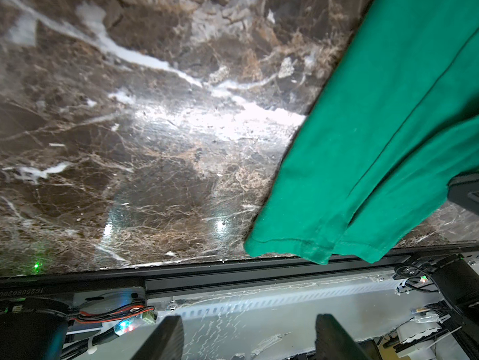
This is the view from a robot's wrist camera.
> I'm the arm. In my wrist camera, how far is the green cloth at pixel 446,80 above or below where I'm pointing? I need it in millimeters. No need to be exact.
85 millimetres up.
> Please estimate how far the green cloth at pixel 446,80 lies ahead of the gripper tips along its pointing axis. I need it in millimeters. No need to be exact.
About 114 millimetres.
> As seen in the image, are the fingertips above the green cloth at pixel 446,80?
No.
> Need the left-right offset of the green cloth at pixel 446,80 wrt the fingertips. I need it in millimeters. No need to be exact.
140 millimetres right.
